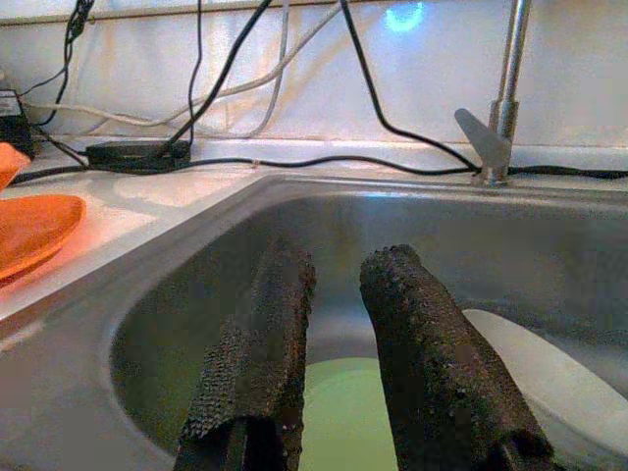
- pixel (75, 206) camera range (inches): 12
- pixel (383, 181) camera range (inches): 18
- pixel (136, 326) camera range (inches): 8
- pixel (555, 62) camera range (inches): 17
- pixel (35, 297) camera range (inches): 8
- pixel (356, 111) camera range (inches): 20
